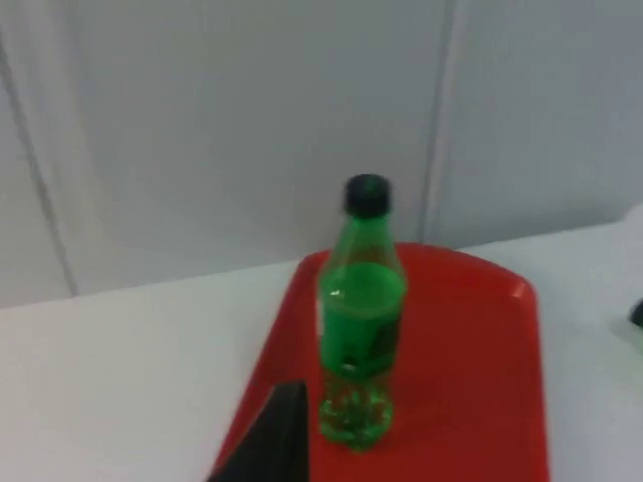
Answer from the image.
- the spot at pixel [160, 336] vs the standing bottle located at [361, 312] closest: the standing bottle located at [361, 312]
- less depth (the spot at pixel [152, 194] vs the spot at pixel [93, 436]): the spot at pixel [93, 436]
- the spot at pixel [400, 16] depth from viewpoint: 56.8cm
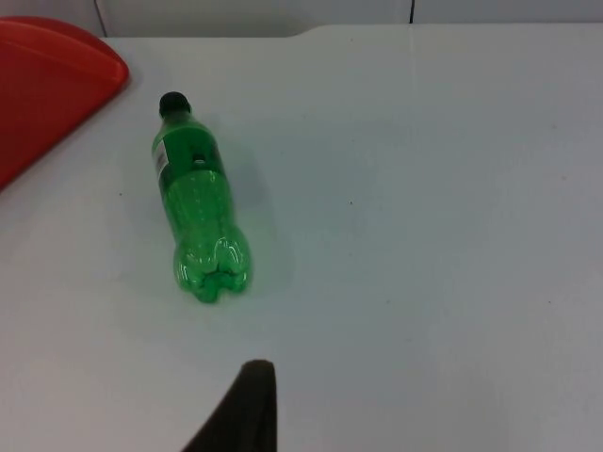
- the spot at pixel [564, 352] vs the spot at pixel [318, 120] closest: the spot at pixel [564, 352]
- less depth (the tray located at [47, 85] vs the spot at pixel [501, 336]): the spot at pixel [501, 336]
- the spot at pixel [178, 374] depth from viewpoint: 42.5cm
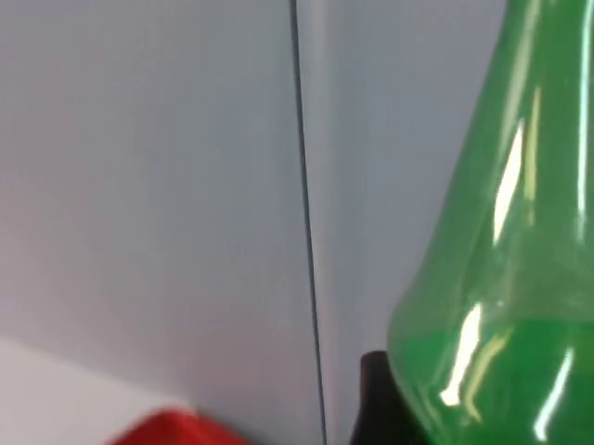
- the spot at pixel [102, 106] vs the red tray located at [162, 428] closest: the spot at pixel [102, 106]
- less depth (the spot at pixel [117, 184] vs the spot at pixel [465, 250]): the spot at pixel [465, 250]
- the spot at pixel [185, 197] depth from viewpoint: 36.1cm
